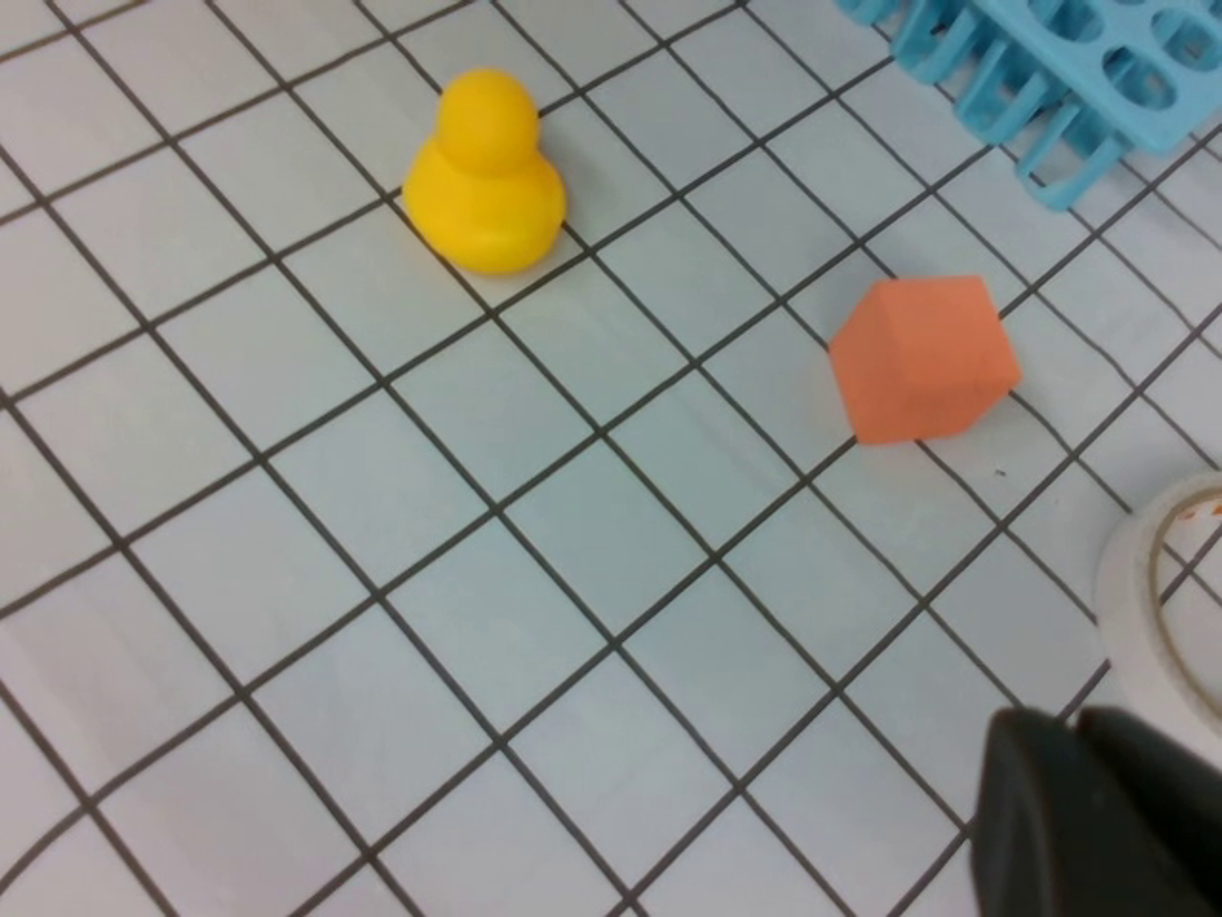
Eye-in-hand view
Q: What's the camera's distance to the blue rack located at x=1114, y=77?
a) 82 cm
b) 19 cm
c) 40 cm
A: c
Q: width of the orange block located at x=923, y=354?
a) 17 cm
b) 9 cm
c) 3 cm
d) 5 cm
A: d
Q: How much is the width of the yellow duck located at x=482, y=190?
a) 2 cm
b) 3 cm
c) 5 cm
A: c
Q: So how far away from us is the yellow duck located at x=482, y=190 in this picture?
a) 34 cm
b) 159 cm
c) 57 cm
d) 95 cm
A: a
